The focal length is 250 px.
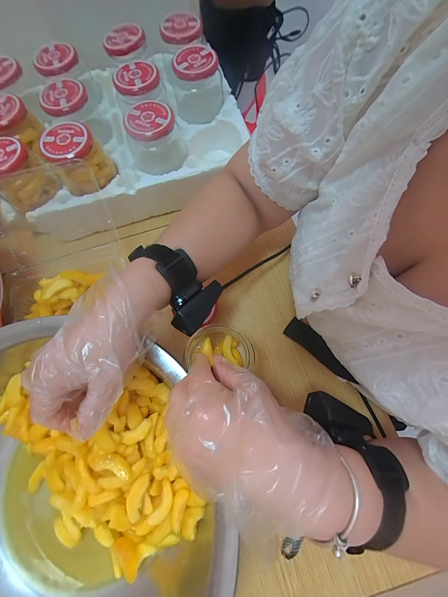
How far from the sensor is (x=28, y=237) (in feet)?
1.489

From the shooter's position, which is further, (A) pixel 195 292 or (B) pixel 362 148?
(A) pixel 195 292

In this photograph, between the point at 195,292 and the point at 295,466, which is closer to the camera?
the point at 295,466

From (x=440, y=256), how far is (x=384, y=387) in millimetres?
118

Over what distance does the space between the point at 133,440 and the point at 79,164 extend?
37.2cm

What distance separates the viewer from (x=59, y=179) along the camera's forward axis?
1.189ft

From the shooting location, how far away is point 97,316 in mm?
220

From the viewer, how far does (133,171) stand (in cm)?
40.9

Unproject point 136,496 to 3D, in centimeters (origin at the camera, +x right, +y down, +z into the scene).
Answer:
(-9.6, 21.6, 26.9)

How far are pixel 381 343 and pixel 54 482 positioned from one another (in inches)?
16.15

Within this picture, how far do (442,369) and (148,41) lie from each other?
0.611 metres

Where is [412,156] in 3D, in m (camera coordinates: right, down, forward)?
(0.132, -0.100, 0.172)

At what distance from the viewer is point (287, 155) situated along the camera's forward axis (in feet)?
0.791

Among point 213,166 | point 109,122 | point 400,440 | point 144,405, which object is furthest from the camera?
point 109,122

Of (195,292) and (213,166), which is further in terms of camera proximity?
(213,166)

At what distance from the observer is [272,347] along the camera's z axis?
377 millimetres

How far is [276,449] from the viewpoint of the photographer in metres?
0.163

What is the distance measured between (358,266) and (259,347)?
8.08 inches

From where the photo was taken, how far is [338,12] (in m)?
0.185

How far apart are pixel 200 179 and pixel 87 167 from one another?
0.543ft

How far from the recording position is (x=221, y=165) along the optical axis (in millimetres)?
399

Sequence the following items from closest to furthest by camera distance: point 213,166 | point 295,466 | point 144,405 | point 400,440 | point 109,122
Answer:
1. point 295,466
2. point 400,440
3. point 144,405
4. point 213,166
5. point 109,122

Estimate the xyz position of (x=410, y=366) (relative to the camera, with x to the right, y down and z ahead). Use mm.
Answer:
(152, 56, 200)
